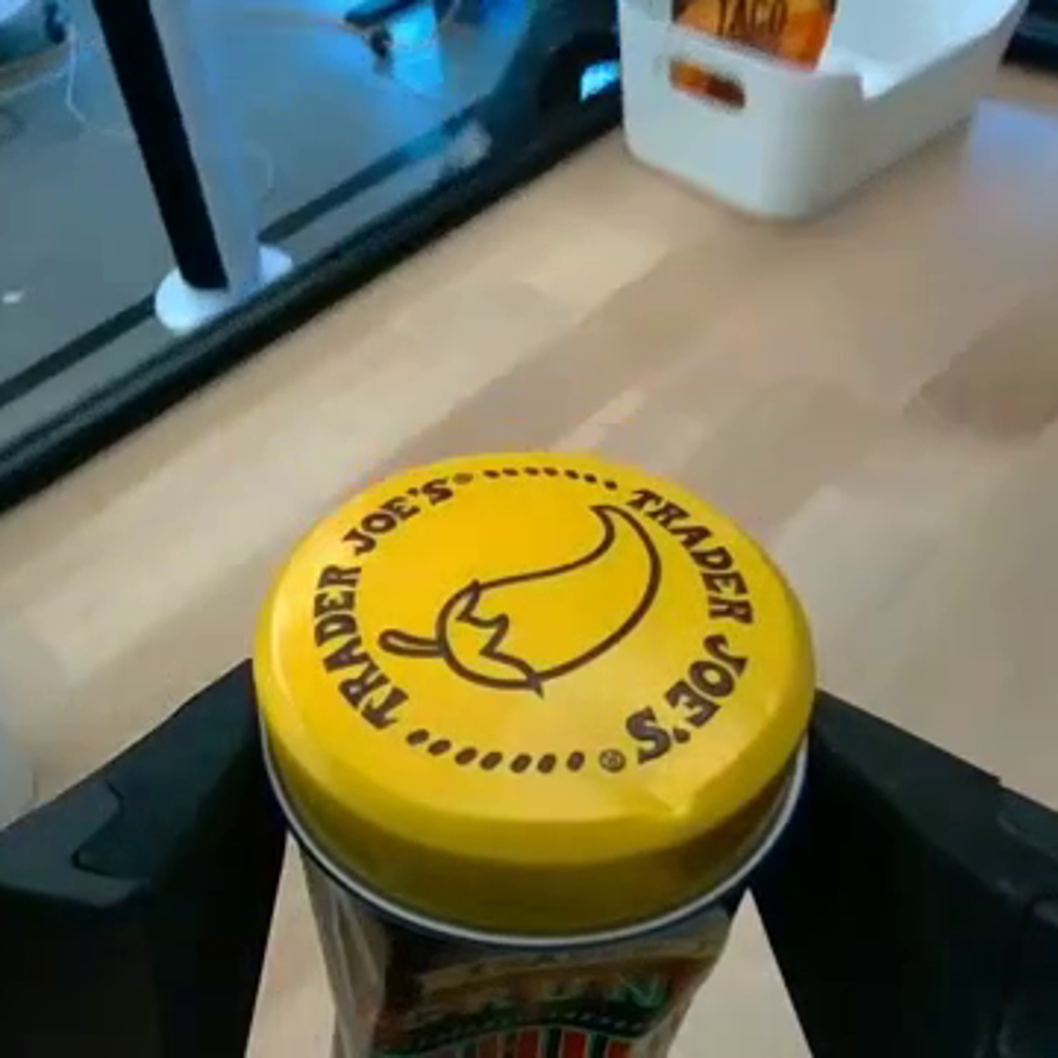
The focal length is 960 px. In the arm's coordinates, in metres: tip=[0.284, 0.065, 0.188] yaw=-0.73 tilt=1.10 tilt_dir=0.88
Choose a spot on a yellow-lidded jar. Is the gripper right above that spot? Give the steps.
Yellow-lidded jar: pixel (533, 683)
Going straight down, the gripper lands at: (481, 704)
Error right in the image ≈ 0.003 m
Error up in the image ≈ -0.016 m, ignoring height (the point only appears above the landing spot because of the viewpoint)
Image right, in the arm's axes = (cos(yaw), sin(yaw)) = (cos(-0.73), sin(-0.73)) = (0.745, -0.667)
Image up, in the arm's axes = (-sin(yaw), cos(yaw)) = (0.667, 0.745)
Move = error right × image right + error up × image up = 0.003 × (0.745, -0.667) + (-0.016) × (0.667, 0.745) = (-0.008, -0.014) m
New position = tip + move = (0.284, 0.065) + (-0.008, -0.014) = (0.276, 0.051) m
Length of the move = √((-0.008)² + (-0.014)²) = 0.016 m
Lined up (within 0.02 m)? 0.016 < 0.02, so yes
